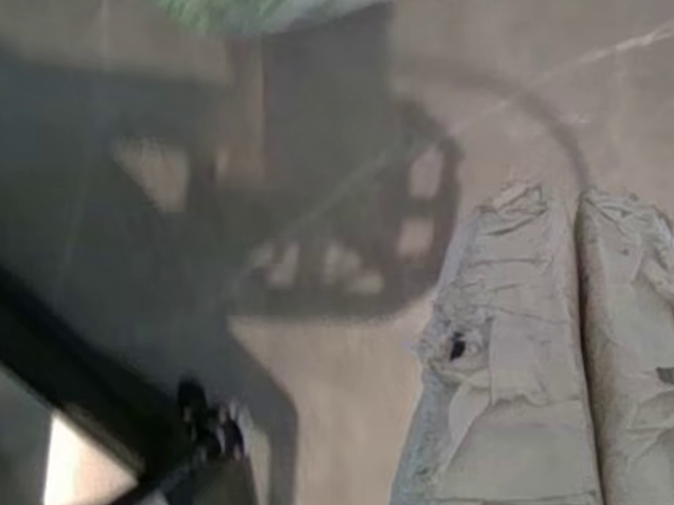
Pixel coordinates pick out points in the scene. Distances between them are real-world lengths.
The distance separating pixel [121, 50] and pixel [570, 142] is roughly 300 mm.
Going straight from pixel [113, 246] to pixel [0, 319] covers 197 mm.
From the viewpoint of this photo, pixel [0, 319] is 537 mm away.
